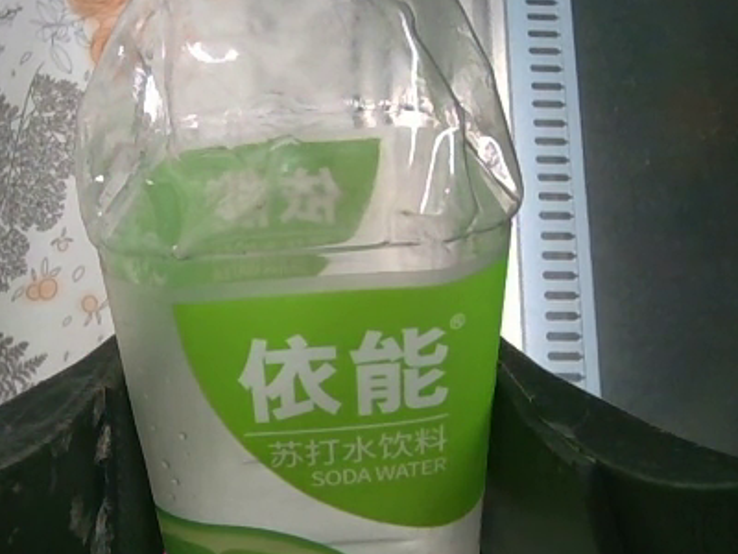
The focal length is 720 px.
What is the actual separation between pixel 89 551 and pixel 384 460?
1.50 inches

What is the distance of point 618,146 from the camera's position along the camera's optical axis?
42.3 centimetres

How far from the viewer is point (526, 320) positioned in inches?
15.76

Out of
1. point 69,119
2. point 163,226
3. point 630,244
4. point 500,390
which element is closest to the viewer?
point 163,226

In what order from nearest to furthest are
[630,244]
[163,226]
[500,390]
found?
[163,226], [500,390], [630,244]

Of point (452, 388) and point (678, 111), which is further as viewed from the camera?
point (678, 111)

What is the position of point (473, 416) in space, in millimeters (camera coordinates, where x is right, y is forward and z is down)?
(14, 100, 19)

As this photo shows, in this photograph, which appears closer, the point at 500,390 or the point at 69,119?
the point at 500,390

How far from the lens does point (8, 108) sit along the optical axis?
386mm

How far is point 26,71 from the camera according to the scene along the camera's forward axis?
391 millimetres

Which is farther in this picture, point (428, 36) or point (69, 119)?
point (69, 119)

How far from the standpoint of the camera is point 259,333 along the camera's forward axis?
8.7cm

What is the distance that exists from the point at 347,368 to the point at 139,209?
0.032 meters

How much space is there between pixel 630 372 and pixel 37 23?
0.386 meters

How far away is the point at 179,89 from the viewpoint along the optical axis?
0.270 feet

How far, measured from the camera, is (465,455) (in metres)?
0.102

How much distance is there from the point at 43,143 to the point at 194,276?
1.148ft

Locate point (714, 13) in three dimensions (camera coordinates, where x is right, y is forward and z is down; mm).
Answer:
(209, 443, -160)

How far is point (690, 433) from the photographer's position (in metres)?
0.401

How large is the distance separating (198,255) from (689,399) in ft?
1.242

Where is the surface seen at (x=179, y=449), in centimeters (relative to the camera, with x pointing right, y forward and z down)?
(-2.5, 9.6, 2.3)

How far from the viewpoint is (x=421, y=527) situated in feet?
0.340
